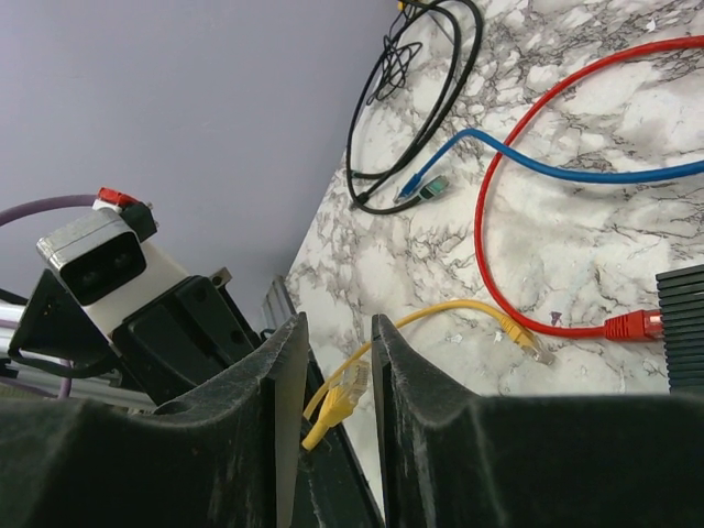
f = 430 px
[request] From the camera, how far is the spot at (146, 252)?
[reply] roughly 10 in
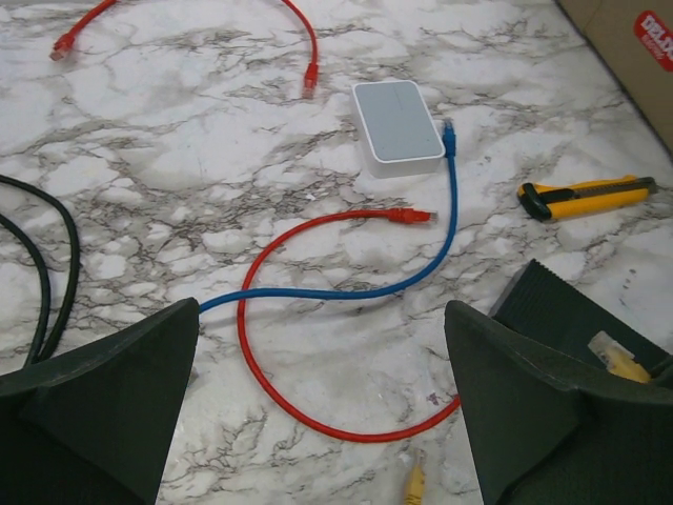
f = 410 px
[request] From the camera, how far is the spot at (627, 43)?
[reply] roughly 18 in
